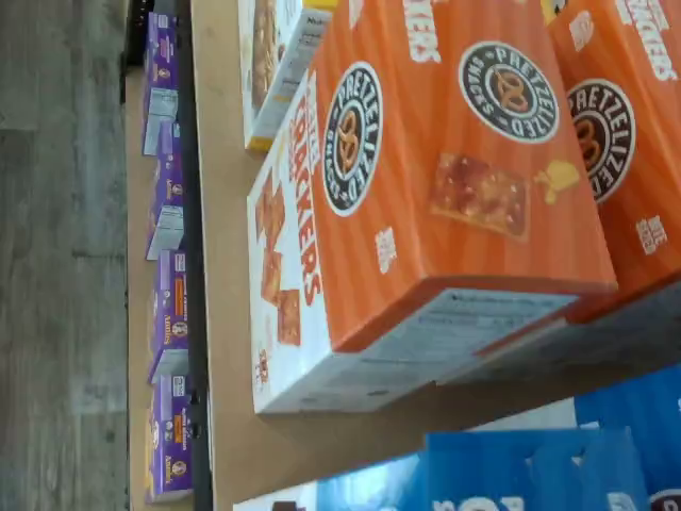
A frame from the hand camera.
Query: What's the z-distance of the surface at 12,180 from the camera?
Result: 109.6 cm
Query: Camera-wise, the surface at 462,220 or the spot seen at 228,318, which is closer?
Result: the surface at 462,220
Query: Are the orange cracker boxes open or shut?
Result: The orange cracker boxes look shut.
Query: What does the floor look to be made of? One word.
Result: Wood
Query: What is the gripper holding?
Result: Nothing that can be seen
